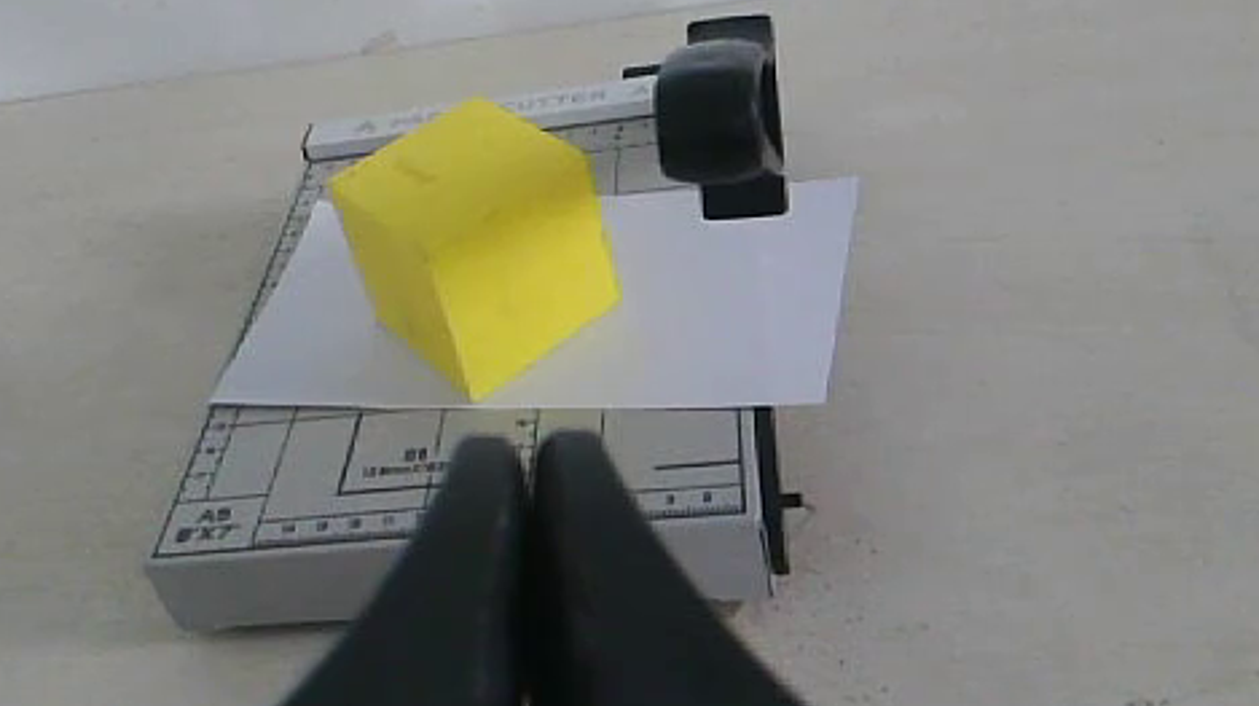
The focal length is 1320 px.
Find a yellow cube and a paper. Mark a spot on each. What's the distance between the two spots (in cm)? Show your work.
Yellow cube: at (473, 218), depth ~ 38.9 cm
Paper: at (726, 318), depth ~ 42.0 cm
Offset across the image ~ 8.5 cm
Depth offset = 42.0 - 38.9 = 3.1 cm
Total distance = sqrt(offset across the image**2 + depth offset**2) = sqrt(8.5**2 + 3.1**2) = 9.0 cm
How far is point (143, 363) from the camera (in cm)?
53.2
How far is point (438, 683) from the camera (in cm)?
7.7
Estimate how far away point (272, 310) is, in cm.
47.6
